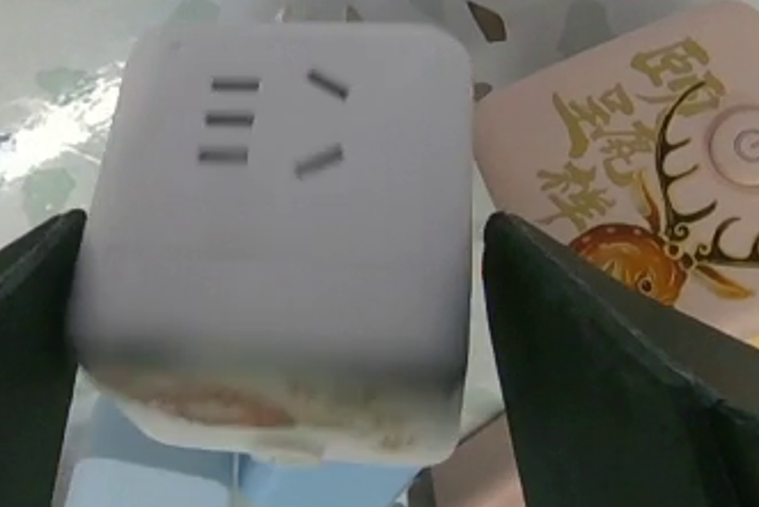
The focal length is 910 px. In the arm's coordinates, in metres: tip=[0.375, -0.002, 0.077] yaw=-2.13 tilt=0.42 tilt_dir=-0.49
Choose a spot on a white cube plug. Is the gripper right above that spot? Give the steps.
White cube plug: at (280, 219)
Spot straight below the gripper: (285, 237)
Error right in the picture: about 0.000 m
Error up in the picture: about 0.013 m
Picture right, in the arm's axes = (cos(yaw), sin(yaw)) = (cos(-2.13), sin(-2.13)) = (-0.531, -0.848)
Picture up, in the arm's axes = (-sin(yaw), cos(yaw)) = (0.848, -0.531)
Move = error right * picture right + error up * picture up = 0.000 * (-0.531, -0.848) + 0.013 * (0.848, -0.531) = (0.011, -0.007) m
Target = tip + move = (0.375, -0.002) + (0.011, -0.007) = (0.386, -0.009) m
Distance to move = sqrt(0.011^2 + (-0.007)^2) = 0.013 m
Lined up (within 0.02 m)? 0.013 < 0.02, so yes
